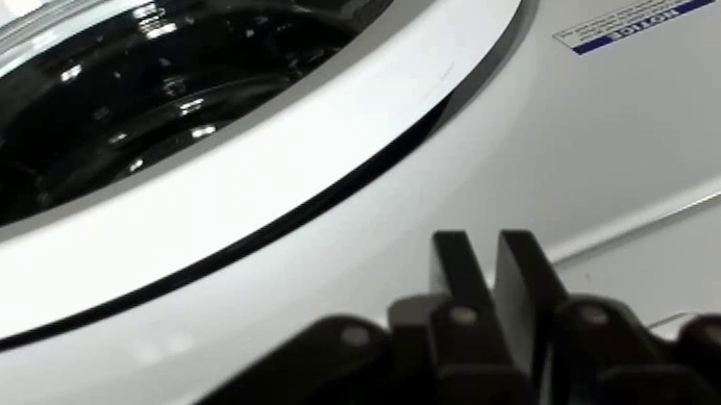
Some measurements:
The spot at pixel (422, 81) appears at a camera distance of 34.6 centimeters.
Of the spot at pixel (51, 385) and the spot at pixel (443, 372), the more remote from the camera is the spot at pixel (51, 385).
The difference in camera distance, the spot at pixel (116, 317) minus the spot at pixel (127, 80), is -25.6 centimeters.
